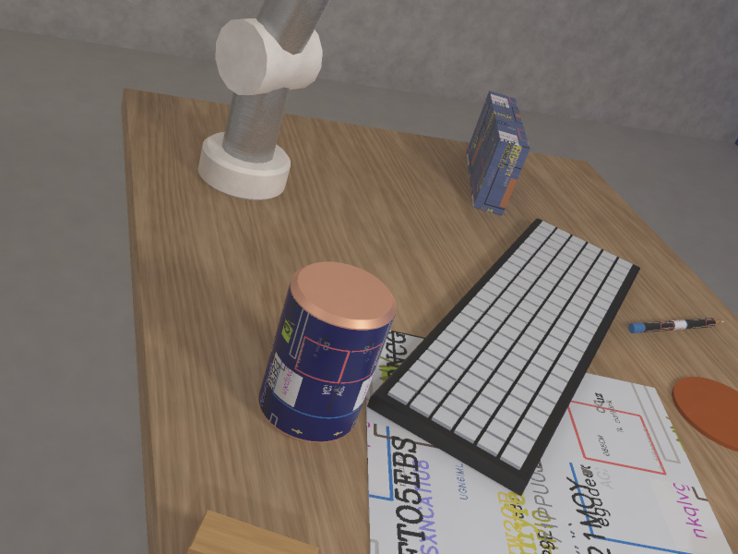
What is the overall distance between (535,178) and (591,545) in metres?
0.63

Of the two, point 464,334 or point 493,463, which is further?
point 464,334

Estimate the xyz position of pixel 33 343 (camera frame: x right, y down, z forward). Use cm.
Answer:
(-63.5, 12.5, 160.3)

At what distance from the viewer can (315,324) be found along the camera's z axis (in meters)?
0.54

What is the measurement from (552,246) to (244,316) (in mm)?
385

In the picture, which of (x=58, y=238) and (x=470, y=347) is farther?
(x=58, y=238)

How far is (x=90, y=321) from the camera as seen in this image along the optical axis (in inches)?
66.91

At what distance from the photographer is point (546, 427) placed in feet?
2.17

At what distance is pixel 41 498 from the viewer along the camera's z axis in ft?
4.33

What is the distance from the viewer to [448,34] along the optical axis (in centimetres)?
330.0

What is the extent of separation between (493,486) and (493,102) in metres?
0.58

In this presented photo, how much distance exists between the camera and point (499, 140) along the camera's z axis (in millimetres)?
952

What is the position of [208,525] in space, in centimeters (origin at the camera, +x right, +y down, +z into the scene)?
(-9.0, 14.0, 47.7)

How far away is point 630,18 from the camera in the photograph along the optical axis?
11.509 feet

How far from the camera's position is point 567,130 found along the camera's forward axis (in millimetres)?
3557

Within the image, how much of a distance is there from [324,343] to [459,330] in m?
0.22

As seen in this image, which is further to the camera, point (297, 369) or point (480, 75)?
point (480, 75)
